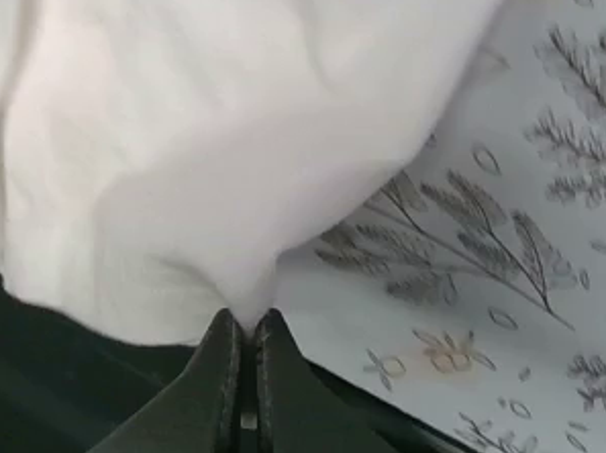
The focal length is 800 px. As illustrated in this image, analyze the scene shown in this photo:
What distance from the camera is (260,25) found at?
0.18m

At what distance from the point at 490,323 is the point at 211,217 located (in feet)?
0.22

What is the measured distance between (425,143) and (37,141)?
0.330ft

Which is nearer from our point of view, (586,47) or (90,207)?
(586,47)

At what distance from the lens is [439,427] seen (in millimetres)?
197

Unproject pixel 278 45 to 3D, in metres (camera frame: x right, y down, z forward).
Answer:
(-0.006, -0.040, 0.179)

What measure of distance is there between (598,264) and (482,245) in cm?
2.3

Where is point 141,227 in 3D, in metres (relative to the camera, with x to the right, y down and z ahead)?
(-0.040, 0.000, 0.196)

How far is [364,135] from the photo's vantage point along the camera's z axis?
0.584 ft

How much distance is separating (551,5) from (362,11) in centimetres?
3.8

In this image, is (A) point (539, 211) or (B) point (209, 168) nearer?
(A) point (539, 211)

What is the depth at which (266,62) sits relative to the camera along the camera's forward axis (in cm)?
18.2

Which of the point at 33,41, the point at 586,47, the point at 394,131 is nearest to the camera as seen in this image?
the point at 586,47

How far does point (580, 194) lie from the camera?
6.39 inches

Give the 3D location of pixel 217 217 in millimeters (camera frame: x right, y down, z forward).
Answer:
(-20, -2, 188)

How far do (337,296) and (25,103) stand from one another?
0.307 feet

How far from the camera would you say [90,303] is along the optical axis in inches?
8.10

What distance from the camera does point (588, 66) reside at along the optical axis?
0.500 feet

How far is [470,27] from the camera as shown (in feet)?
0.52

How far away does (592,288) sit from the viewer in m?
0.17

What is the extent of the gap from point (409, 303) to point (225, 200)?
0.05 m

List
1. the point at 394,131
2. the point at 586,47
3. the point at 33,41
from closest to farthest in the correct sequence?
the point at 586,47 → the point at 394,131 → the point at 33,41

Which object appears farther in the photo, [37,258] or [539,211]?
[37,258]
